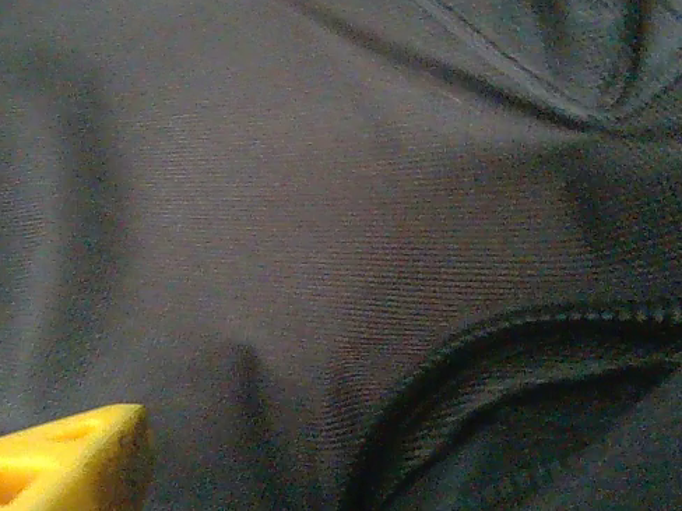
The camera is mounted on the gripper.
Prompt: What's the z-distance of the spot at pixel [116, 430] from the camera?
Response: ~3.2 inches.

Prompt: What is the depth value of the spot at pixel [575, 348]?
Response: ~3.9 inches.

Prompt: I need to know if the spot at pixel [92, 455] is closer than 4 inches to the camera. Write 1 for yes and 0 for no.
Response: 1

